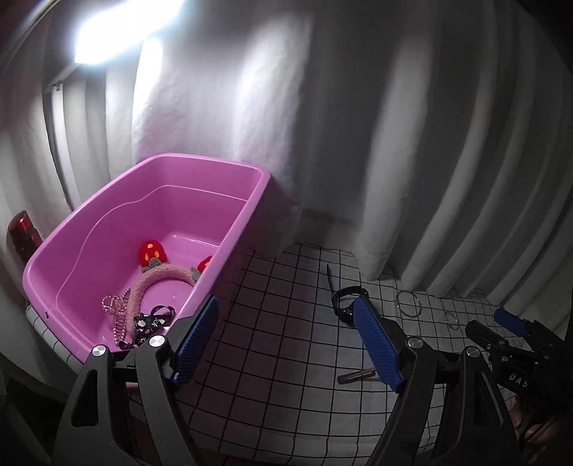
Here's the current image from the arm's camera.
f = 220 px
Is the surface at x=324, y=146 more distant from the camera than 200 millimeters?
yep

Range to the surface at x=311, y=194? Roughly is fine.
The camera sees the surface at x=311, y=194 at a depth of 44 centimeters.

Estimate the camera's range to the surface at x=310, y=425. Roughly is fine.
The depth of the surface at x=310, y=425 is 23 centimeters.

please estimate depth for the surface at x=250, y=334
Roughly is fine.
The depth of the surface at x=250, y=334 is 33 centimeters.

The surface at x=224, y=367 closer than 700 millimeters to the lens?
yep

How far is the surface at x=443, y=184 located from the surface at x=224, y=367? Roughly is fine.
Taking depth into account, the surface at x=443, y=184 and the surface at x=224, y=367 are 47 centimeters apart.

